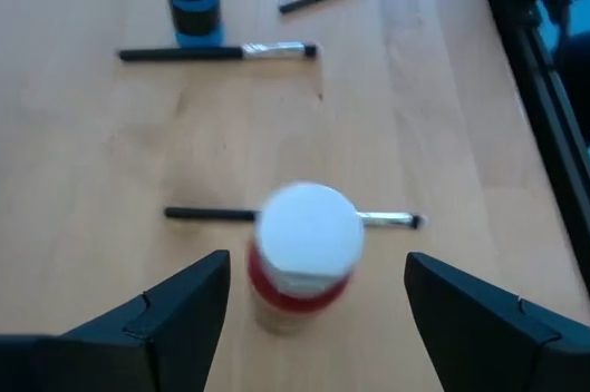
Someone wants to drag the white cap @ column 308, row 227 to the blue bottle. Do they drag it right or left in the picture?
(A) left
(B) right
A
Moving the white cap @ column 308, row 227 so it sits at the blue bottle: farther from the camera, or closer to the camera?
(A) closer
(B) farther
B
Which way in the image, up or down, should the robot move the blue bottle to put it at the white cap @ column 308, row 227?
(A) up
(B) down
B
